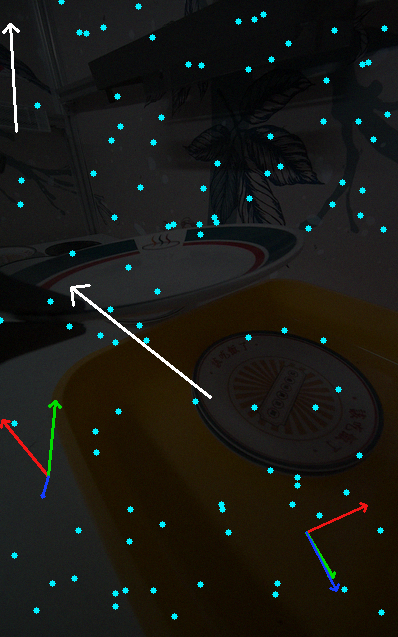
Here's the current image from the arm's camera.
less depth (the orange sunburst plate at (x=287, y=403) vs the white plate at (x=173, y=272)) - The white plate.
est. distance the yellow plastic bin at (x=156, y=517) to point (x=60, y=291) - 0.18 meters.
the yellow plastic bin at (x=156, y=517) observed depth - 0.17 meters.
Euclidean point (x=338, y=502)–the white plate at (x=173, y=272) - 0.22 meters.
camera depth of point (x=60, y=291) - 0.15 meters.
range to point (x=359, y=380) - 0.25 meters.
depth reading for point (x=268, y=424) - 0.21 meters.
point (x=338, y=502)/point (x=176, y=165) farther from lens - Point (x=176, y=165).
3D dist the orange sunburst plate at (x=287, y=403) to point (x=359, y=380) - 0.09 meters.
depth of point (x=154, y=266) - 0.19 meters.
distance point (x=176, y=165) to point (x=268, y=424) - 0.63 meters.
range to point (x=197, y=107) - 0.49 meters.
